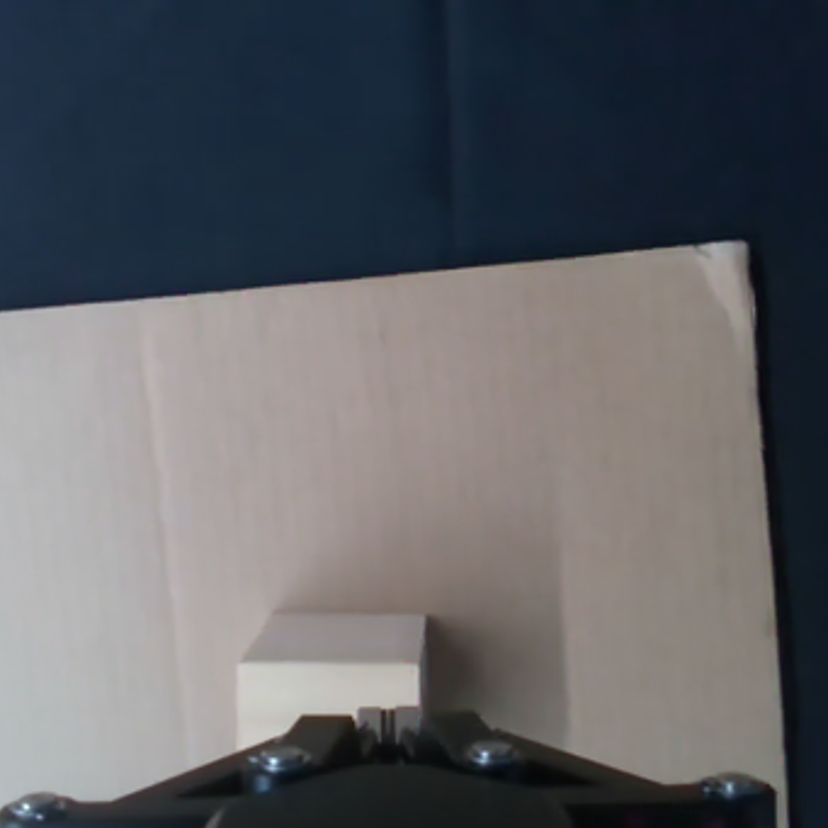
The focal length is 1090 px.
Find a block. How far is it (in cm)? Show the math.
Location: (333, 664)
Opposite edges: (239, 681), (423, 681)
Apparent span = 423 - 239 = 184 px
Real span ≈ 6.0 cm
Distance from the camera = focal length · real span / apparent span = 1090 · 6.0 / 184 = 35.5 cm
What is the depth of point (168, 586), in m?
0.420
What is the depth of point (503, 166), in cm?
40.3
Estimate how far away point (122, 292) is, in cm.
41.5
